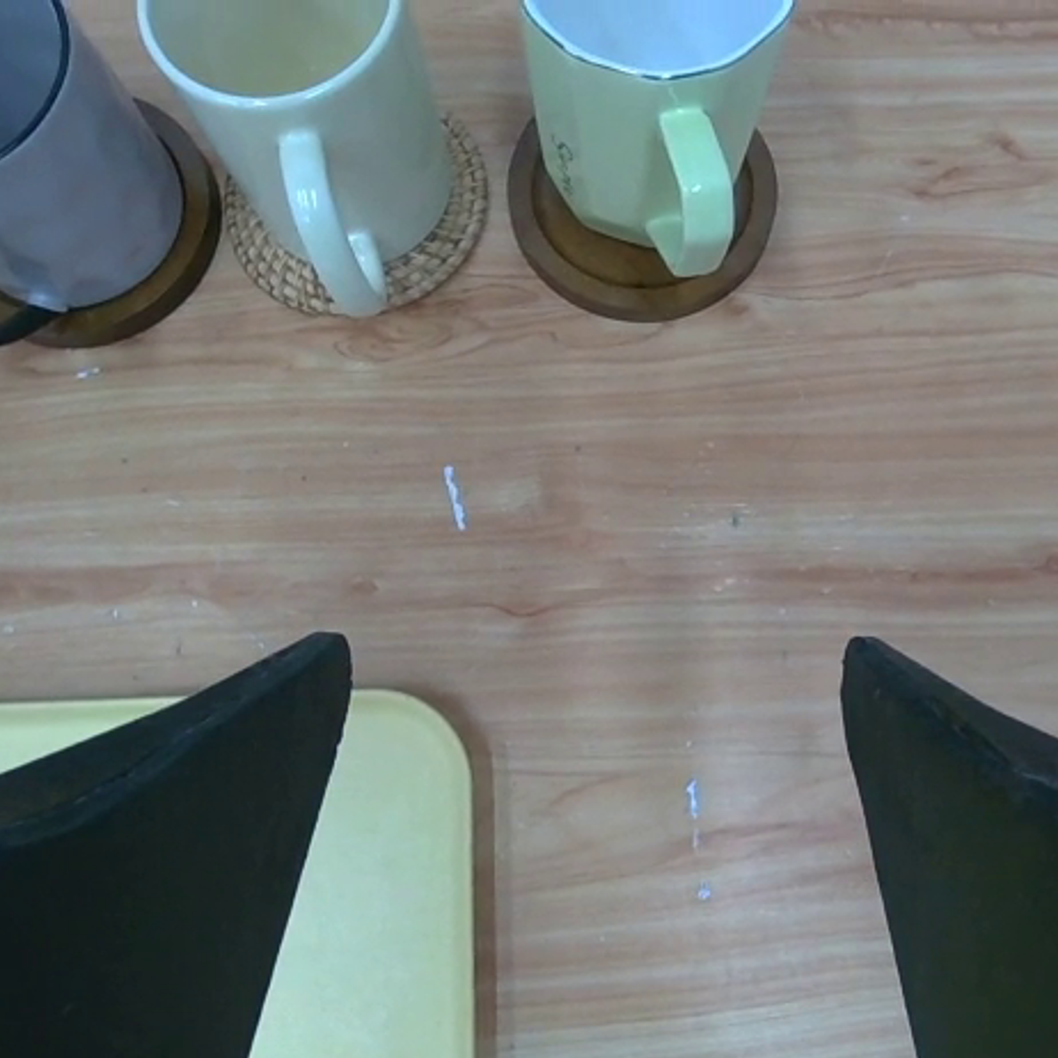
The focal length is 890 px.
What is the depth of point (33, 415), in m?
0.345
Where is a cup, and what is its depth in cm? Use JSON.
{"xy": [308, 92], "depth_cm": 26.1}
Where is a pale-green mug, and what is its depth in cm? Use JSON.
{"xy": [649, 90], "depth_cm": 24.7}
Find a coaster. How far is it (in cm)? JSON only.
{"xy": [431, 264], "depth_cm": 35.6}
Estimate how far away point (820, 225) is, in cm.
36.8
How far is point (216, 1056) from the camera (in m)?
0.103
